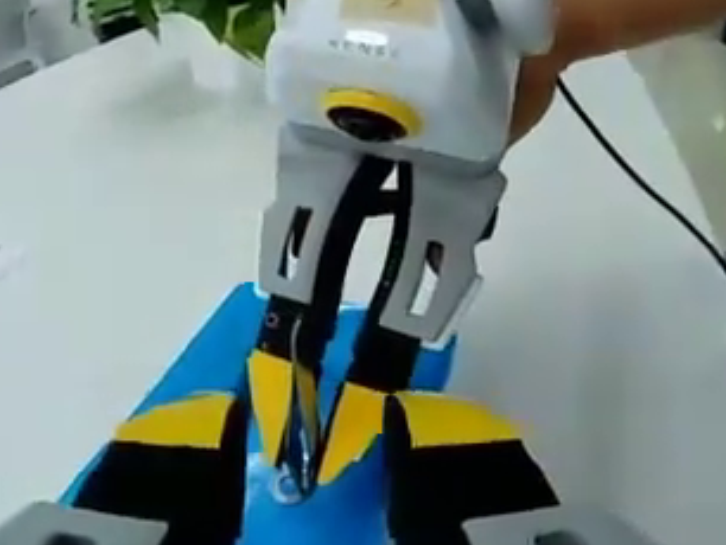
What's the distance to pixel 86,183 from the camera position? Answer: About 46.8cm.
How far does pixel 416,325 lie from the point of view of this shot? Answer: It's roughly 17.1cm from the lens.
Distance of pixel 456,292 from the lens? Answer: That's 17.0cm.
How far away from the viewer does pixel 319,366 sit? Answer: Estimated at 19.1cm.
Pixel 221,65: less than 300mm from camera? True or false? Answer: false
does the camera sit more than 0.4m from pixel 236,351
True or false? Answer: false
